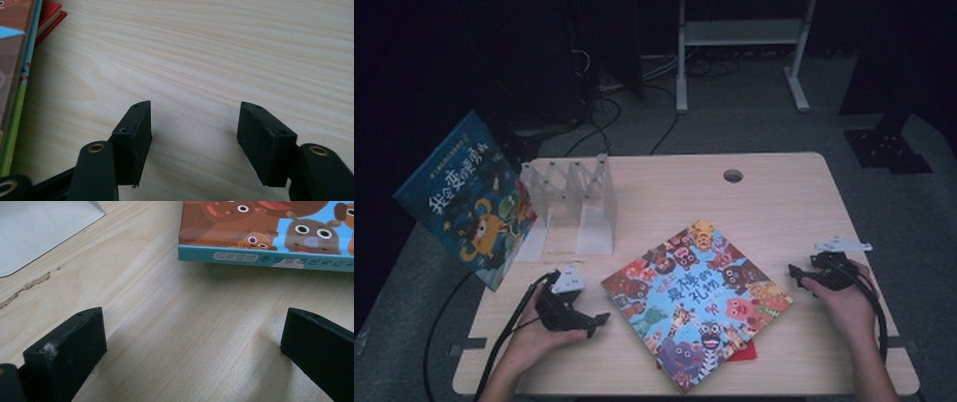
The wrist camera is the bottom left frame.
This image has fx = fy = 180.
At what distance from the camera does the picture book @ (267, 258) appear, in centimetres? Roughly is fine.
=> 8 centimetres
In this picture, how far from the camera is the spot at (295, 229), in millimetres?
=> 85 millimetres
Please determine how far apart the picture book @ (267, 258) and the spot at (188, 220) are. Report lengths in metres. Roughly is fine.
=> 0.04 metres
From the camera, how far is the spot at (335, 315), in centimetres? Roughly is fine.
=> 10 centimetres
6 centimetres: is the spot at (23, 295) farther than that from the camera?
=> Yep
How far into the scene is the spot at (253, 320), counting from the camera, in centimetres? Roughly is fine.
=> 10 centimetres
